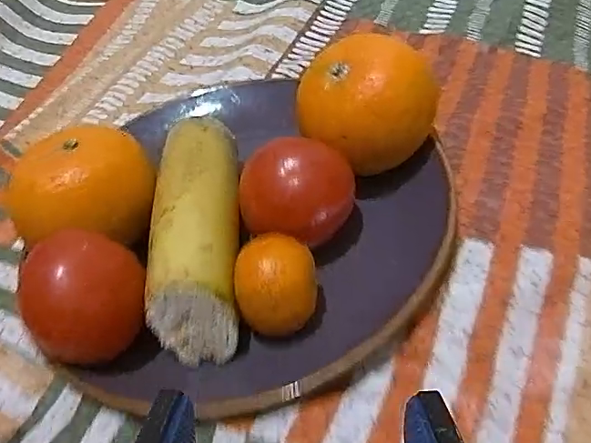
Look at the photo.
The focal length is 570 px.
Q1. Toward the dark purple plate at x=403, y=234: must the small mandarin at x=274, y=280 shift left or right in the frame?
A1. right

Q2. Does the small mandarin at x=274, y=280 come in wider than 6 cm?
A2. No

